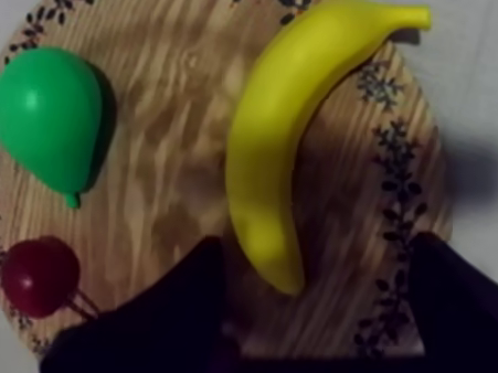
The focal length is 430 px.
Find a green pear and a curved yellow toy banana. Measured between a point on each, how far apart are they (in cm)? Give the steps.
Green pear: pixel (44, 113), depth ≈ 18.7 cm
Curved yellow toy banana: pixel (282, 124), depth ≈ 19.8 cm
Gap across the image ≈ 12.3 cm
Depth gap = 19.8 - 18.7 = 1.1 cm
Straight-line distance = √(gap across the image² + depth gap²) = √(12.3² + 1.1²) = 12.3 cm
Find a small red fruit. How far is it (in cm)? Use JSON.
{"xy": [39, 275], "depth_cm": 21.3}
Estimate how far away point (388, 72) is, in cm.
21.9
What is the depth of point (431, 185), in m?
0.218
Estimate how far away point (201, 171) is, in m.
0.240
